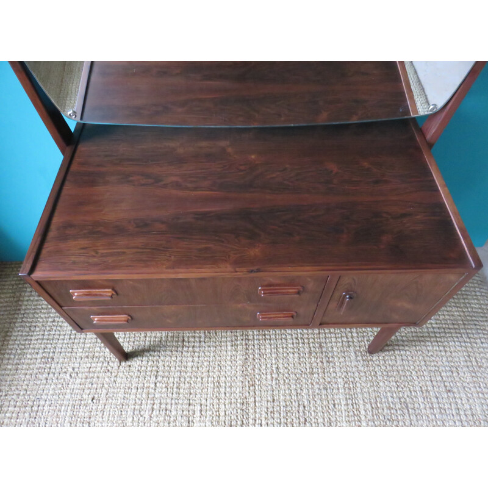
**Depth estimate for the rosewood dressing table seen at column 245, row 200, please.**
41.8 in

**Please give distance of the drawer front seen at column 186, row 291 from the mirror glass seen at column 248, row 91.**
16.7 in

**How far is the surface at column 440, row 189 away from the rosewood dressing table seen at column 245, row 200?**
14.9 in

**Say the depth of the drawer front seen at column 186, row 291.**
41.7 in

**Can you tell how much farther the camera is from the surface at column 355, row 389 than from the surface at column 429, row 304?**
11.3 in

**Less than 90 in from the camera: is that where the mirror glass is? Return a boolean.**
True

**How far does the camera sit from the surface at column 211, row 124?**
44.1 in

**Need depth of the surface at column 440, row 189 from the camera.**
42.1 in

